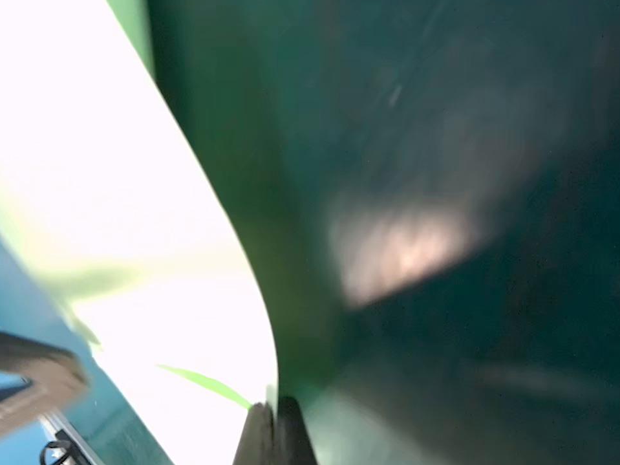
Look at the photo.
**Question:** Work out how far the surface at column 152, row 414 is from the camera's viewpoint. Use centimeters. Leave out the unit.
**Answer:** 19

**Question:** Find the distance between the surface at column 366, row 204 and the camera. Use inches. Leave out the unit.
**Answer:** 3

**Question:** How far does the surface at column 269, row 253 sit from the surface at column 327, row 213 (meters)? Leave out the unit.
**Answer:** 0.02

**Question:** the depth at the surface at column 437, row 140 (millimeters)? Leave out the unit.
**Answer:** 62

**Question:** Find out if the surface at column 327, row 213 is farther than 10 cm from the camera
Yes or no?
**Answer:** No

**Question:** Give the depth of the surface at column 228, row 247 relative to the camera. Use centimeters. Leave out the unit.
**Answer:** 11

